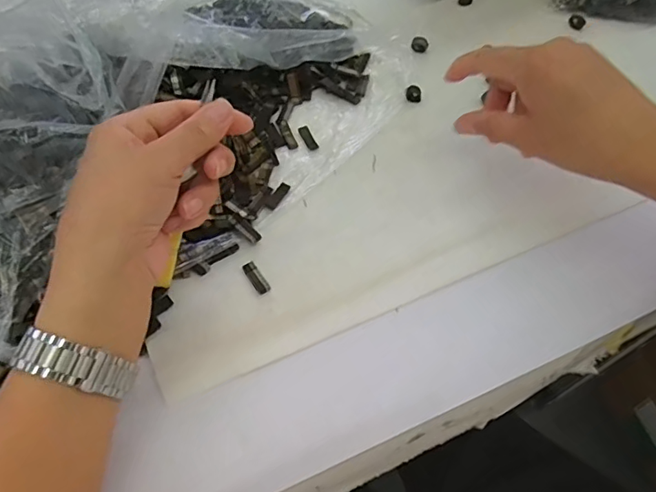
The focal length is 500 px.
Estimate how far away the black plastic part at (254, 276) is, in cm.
37.4
